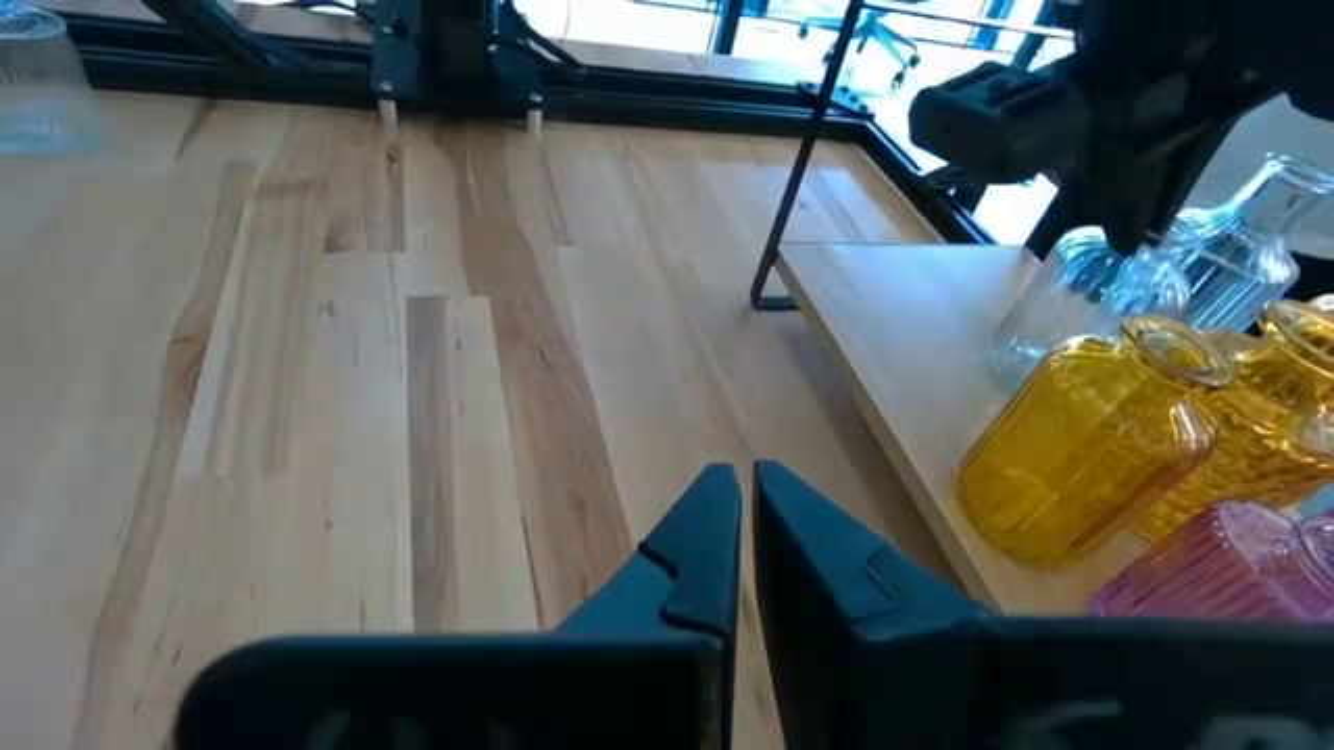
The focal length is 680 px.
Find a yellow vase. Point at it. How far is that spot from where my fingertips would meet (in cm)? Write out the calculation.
Where the fingertips would meet: pixel (746, 490), depth ≈ 10.9 cm
Yellow vase: pixel (1099, 436), depth ≈ 23.1 cm
Forward = object depth - fingertip depth = 23.1 - 10.9 = 12.2 cm
Right of the fingertips ≈ 13.3 cm
Down from the fingertips ≈ 0.3 cm
Straight-line distance = √(forward² + right² + down²) = √(12.2² + 13.3² + 0.3²) = 18.1 cm
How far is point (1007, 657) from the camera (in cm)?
3.5
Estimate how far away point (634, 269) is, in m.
0.43
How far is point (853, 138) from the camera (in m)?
0.65
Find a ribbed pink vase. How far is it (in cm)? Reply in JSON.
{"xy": [1243, 563], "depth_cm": 20.4}
